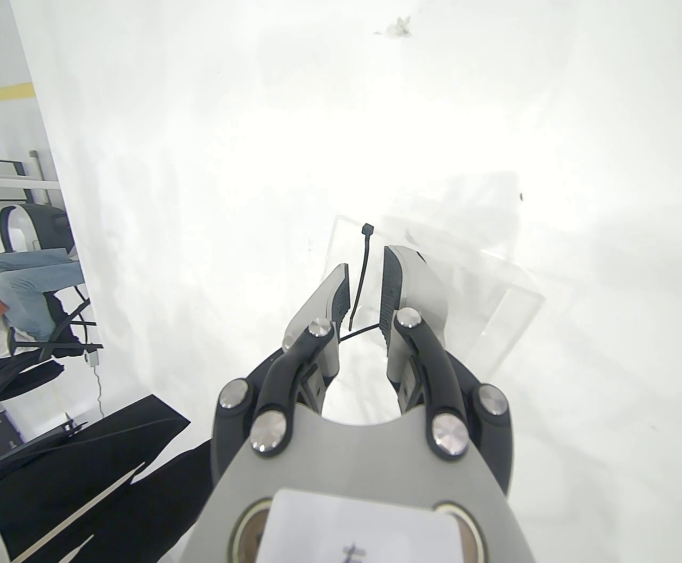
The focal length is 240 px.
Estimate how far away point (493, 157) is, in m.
0.116
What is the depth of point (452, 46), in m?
0.113
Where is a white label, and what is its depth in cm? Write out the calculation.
Location: (309, 527)
Edge pixels: (266, 525), (457, 525)
Span in the image = 457 − 266 = 191 px
Actual span ≈ 3.4 cm
Depth = focal length × actual span ÷ span in the image = 240 × 3.4 ÷ 191 = 4.3 cm
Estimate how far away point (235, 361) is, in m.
0.253
